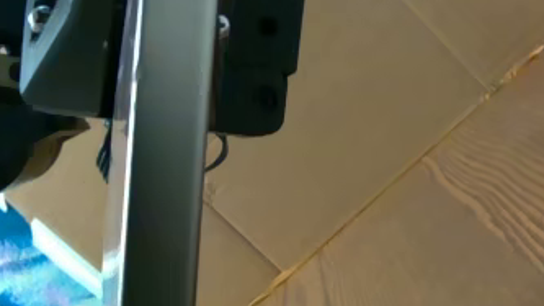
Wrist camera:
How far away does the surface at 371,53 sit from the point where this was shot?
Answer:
That's 0.725 m.
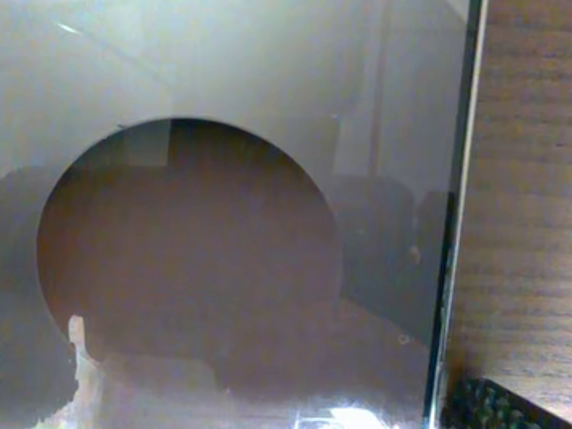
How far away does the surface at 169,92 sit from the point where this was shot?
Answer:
That's 0.070 m.
